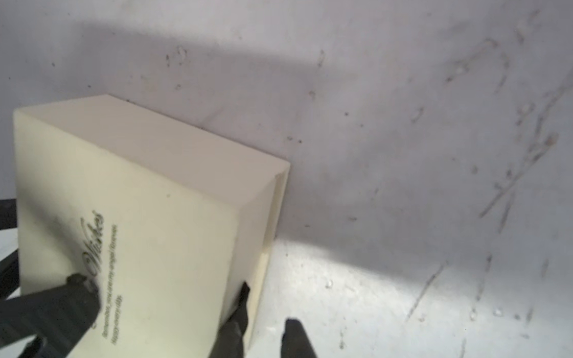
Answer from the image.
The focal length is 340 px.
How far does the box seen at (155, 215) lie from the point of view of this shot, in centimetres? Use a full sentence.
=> Judging by eye, the box seen at (155, 215) is 8.9 centimeters from the camera.
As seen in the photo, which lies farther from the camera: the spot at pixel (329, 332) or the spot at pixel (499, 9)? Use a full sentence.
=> Comparing the spot at pixel (329, 332) with the spot at pixel (499, 9), the object at greater depth is the spot at pixel (329, 332).
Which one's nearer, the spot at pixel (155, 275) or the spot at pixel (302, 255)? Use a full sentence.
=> Measured from the camera, the closer of the spot at pixel (155, 275) and the spot at pixel (302, 255) is the spot at pixel (155, 275).
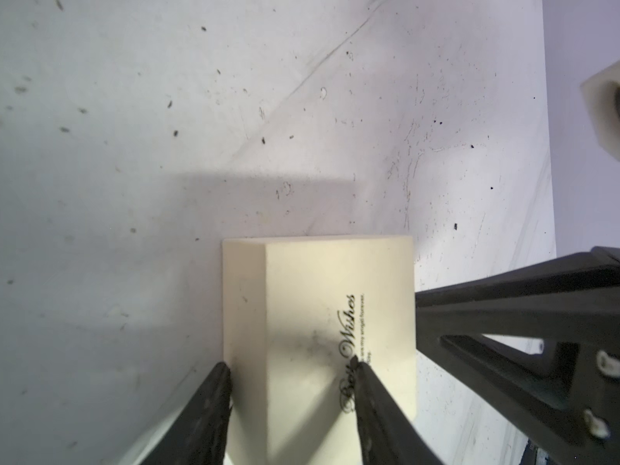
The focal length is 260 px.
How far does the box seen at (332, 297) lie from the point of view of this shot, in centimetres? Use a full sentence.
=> Judging by eye, the box seen at (332, 297) is 9.1 centimeters from the camera.
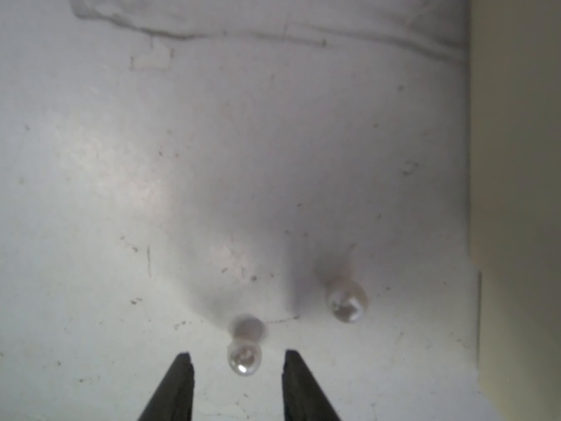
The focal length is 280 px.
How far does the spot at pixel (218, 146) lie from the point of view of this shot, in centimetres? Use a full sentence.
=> Judging by eye, the spot at pixel (218, 146) is 7.9 centimeters from the camera.
